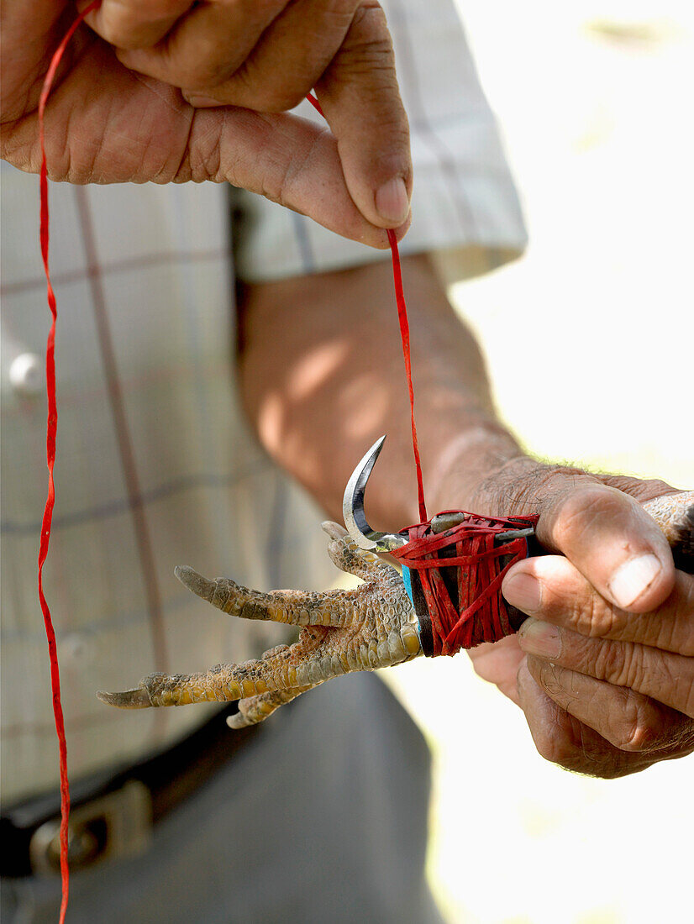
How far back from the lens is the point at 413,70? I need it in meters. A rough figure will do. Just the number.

0.54

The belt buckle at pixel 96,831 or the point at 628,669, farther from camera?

belt buckle at pixel 96,831

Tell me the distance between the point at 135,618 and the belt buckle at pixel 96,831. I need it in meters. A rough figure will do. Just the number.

0.09

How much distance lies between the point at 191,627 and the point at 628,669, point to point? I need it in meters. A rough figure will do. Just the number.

0.23

